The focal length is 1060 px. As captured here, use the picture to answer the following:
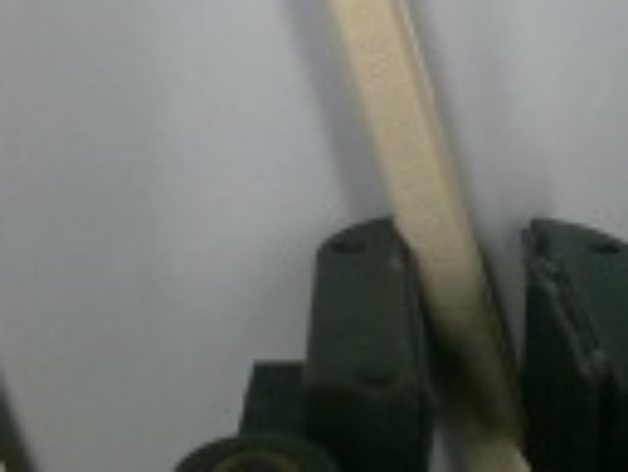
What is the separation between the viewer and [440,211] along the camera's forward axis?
0.087 meters

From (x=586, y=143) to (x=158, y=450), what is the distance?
0.152 feet

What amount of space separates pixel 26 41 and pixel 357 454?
4.4 centimetres

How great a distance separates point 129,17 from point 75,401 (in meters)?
0.034

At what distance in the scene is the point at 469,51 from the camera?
86 mm

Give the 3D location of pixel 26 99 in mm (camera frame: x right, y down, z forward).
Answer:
(-24, -11, 89)

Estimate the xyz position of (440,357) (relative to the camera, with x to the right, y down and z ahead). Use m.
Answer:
(0.011, 0.010, 0.091)

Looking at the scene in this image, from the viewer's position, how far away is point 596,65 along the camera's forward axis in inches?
3.37

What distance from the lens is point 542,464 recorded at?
0.265 feet

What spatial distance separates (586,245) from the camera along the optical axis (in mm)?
85

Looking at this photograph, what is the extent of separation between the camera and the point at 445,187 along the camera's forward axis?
0.286ft

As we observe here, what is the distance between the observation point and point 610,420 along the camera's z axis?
0.225 ft

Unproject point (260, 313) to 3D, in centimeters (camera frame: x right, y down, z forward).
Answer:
(-0.4, 0.7, 9.2)

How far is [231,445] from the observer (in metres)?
0.068

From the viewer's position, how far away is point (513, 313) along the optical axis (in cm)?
9.1

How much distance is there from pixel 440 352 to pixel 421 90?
0.88 inches
